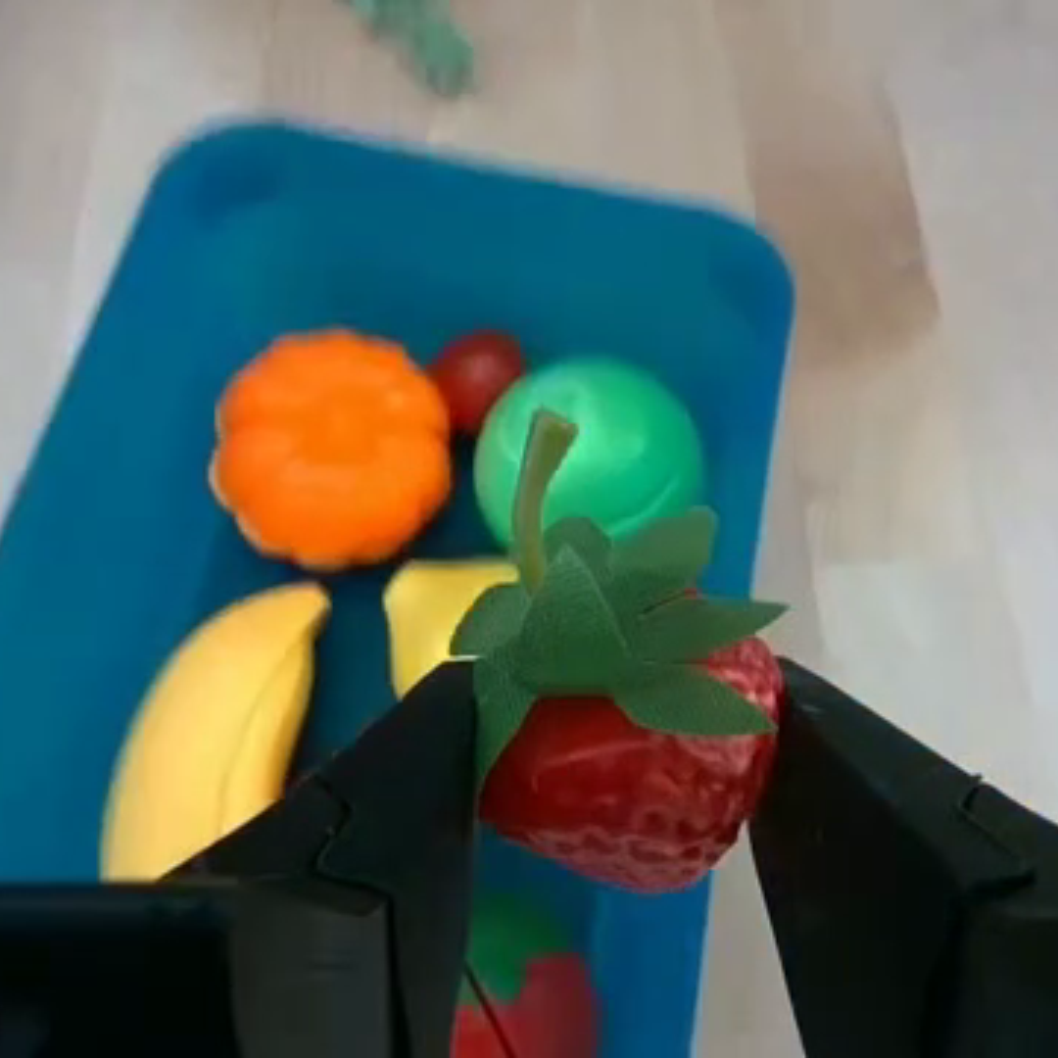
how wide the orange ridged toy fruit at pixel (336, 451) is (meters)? ~0.049 m
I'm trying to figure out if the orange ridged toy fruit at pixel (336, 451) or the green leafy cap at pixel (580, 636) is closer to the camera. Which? The green leafy cap
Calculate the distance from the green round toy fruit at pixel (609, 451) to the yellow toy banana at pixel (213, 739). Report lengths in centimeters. ~9.4 cm
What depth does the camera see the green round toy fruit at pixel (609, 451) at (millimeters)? ~188 mm
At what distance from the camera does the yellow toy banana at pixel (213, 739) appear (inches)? ~7.0 in
